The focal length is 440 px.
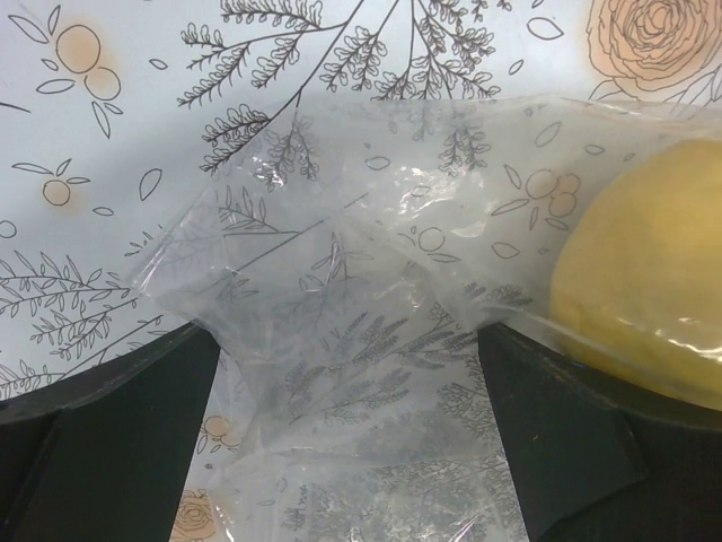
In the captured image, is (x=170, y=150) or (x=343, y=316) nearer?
(x=170, y=150)

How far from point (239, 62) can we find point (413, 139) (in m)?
0.053

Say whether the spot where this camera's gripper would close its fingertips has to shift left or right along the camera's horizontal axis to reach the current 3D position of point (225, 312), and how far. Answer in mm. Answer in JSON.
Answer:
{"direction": "left", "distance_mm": 42}

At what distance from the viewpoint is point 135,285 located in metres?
0.146

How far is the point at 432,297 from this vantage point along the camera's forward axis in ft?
0.483

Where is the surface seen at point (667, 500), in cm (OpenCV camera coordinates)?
(4.5, 3.2, 6.3)

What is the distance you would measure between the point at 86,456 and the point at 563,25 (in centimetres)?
14.8

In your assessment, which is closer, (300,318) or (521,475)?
(521,475)

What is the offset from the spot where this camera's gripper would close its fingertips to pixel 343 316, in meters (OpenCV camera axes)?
(-0.002, -0.004, 0.001)

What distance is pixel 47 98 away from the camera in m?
0.124

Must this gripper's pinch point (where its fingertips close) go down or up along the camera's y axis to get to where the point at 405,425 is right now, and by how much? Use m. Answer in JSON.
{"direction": "down", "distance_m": 0.039}

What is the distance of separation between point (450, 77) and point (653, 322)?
0.263ft

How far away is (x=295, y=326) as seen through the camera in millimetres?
152

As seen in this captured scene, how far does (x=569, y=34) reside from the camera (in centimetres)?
11.8

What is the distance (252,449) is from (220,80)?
132 mm

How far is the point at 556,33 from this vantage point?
0.387 ft

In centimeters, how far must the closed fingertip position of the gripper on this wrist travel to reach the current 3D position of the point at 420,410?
4.5

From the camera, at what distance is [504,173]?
132 millimetres

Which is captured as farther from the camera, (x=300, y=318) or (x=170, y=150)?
(x=300, y=318)

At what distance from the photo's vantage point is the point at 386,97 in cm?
12.4

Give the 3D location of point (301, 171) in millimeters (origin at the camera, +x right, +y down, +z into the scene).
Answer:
(-15, -31, 132)

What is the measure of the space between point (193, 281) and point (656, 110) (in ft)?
0.489

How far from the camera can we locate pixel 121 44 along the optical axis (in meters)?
0.119

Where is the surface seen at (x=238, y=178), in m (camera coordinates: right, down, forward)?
(-0.034, -0.029, 0.133)

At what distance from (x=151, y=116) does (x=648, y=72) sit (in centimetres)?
14.0
